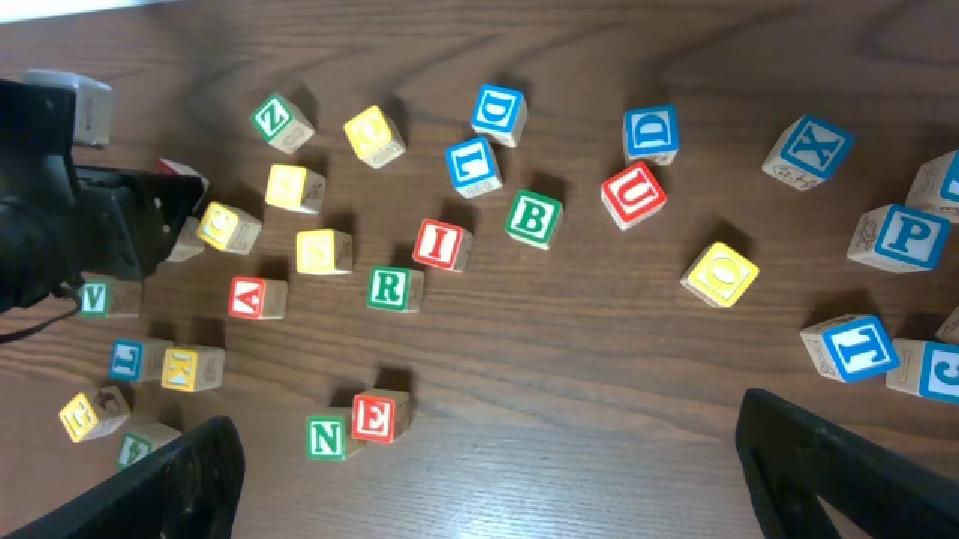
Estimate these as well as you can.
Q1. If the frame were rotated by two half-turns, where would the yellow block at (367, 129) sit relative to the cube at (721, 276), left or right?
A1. left

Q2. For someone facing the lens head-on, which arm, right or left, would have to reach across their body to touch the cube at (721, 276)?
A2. right

